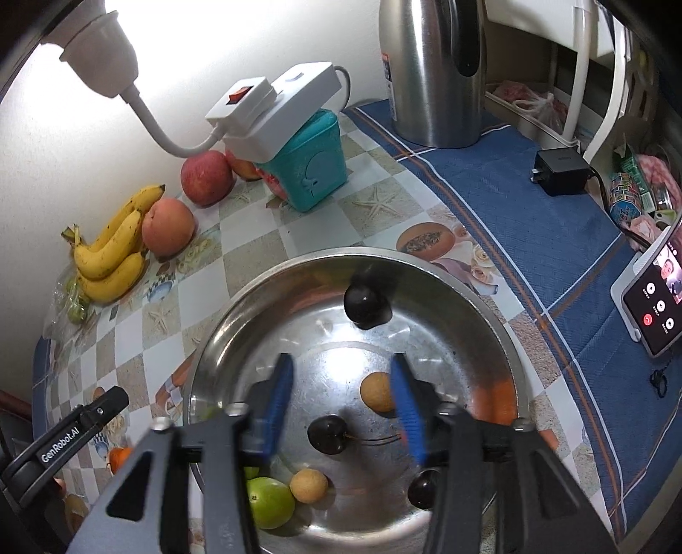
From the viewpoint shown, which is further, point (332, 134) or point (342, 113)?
point (342, 113)

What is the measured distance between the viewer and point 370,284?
0.187m

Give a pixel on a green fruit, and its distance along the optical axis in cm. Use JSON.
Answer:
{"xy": [270, 502], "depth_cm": 11.1}

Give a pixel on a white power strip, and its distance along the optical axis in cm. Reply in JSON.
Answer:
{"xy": [273, 111], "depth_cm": 15.5}

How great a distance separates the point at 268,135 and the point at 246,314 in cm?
13.8

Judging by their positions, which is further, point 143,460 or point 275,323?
point 275,323

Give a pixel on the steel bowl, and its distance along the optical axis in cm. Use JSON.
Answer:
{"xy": [448, 281], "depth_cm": 15.8}

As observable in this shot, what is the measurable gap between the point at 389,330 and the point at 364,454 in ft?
0.299

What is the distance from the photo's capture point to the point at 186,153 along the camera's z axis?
13.3 cm

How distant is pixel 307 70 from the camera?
16.7cm

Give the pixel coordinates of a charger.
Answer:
(560,170)

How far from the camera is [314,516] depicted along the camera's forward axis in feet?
0.448

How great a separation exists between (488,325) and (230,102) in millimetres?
229

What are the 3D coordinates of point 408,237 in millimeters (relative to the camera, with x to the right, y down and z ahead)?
(60, -49, 218)

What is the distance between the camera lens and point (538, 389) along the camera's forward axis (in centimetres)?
14.0

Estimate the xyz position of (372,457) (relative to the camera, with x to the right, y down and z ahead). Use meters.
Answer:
(0.022, 0.111, 0.151)

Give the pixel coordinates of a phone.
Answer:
[657, 293]

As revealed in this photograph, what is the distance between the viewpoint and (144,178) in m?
0.297

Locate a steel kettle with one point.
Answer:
(434, 68)

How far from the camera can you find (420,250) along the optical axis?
0.210 m

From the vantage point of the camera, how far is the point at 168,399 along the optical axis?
20.0 cm

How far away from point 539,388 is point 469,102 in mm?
299
